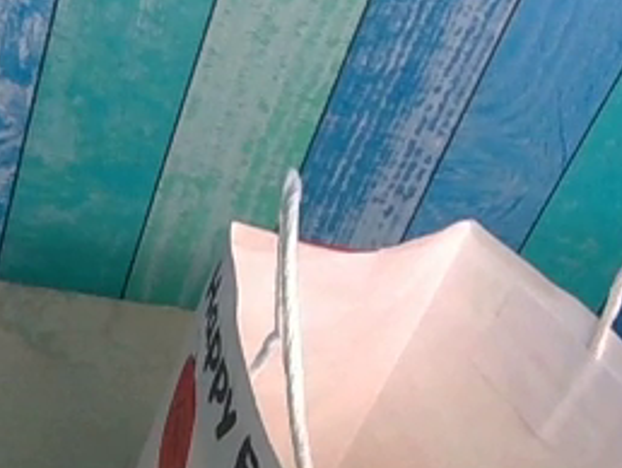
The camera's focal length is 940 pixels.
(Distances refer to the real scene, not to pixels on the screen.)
**Question:** How far is the spot at 355,290 located from the spot at 68,237?
**Answer:** 355 millimeters

**Question:** How far away does the spot at 355,290 sit from the point where this was shot?
**Answer:** 351 millimeters

**Question:** How far would I have to move to get from the spot at 572,141 to the spot at 411,3 in a straight line?
**Answer:** 170 millimeters

**Question:** What's the camera's distance to the spot at 567,27?
**Answer:** 638 millimeters

